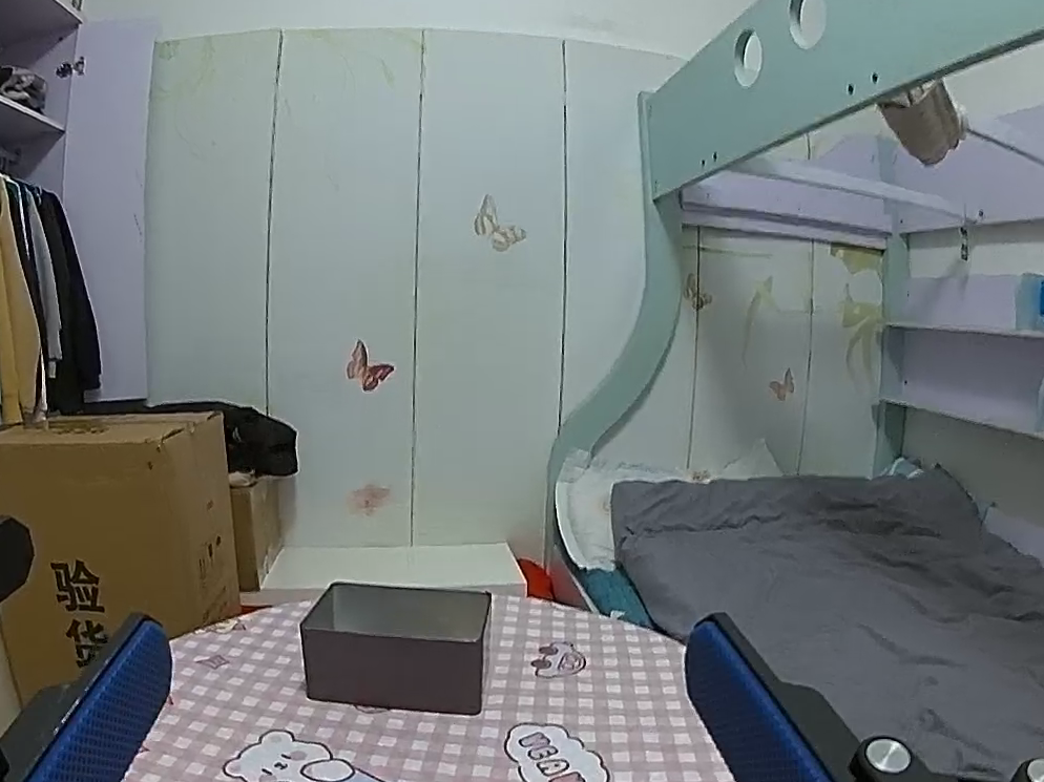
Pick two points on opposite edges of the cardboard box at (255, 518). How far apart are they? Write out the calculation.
Real size ≈ 26.0 cm
Edges: (254, 477), (259, 588)
Size in pixels = sqrt((259 - 254)^2 + (588 - 477)^2) = 111 px
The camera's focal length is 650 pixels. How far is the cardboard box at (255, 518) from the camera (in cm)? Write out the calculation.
Depth = focal length * real size / size in pixels = 650 * 26.0 / 111 = 152.3 cm
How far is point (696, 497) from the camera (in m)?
1.46
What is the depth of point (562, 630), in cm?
60.5
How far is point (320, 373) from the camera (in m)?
1.70
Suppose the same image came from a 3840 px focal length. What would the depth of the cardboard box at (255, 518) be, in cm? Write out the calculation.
Depth = focal length * real size / size in pixels = 3840 * 26.0 / 111 = 899.5 cm
